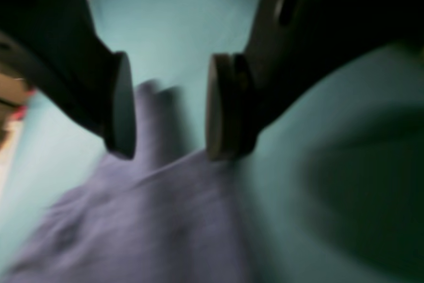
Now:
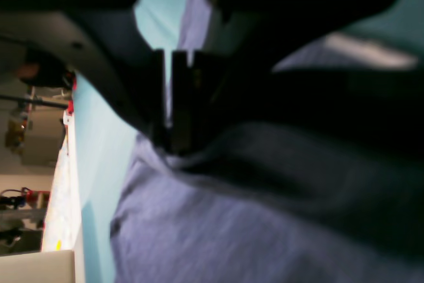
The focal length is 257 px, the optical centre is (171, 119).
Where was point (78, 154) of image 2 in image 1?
[12, 168]
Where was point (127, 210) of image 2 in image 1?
out of view
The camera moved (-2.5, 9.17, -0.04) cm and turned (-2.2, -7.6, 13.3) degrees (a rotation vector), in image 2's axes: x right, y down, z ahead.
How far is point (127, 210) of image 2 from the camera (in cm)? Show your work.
Same point in image 1: out of view, so can't triangulate
Depth by eye: about 33.0 cm
